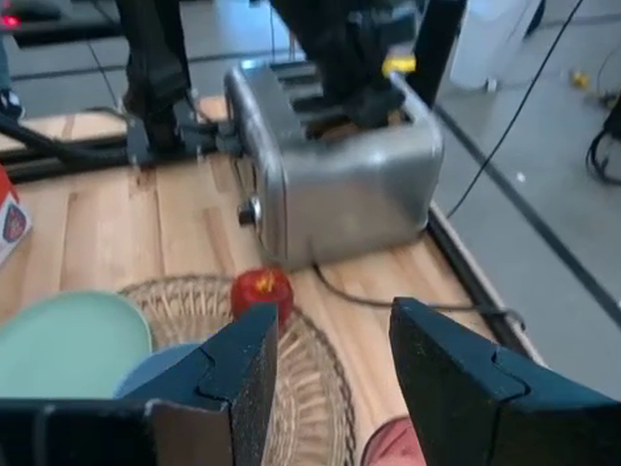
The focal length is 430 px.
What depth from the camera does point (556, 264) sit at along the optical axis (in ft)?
5.491

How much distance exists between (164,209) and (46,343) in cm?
25.3

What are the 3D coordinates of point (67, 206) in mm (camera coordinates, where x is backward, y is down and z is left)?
(-653, -41, 380)

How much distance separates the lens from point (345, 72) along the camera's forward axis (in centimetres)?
43.3

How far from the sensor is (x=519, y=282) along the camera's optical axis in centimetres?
159.9

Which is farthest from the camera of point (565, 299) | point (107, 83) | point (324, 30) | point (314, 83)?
point (107, 83)

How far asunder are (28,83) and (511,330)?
2.675m

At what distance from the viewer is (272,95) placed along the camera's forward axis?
54.6 cm

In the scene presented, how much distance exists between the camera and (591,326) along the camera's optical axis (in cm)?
149.5

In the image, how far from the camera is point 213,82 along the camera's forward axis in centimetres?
243.7

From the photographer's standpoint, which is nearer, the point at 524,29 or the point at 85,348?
the point at 85,348

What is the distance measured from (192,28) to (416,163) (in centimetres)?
287.2

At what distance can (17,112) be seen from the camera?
2.094 metres

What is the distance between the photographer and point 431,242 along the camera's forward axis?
640mm

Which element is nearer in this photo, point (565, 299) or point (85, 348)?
point (85, 348)

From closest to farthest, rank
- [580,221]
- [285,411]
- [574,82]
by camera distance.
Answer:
[285,411] → [580,221] → [574,82]

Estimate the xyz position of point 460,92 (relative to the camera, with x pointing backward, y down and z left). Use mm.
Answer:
(-2591, -846, -901)

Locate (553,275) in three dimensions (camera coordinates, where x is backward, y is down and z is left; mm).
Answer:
(-1637, 160, -924)

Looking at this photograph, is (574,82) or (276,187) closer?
(276,187)

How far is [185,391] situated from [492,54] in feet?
9.415

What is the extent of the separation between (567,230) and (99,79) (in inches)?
97.75

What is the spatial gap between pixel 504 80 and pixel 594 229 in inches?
50.99

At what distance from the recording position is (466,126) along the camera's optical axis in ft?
7.617
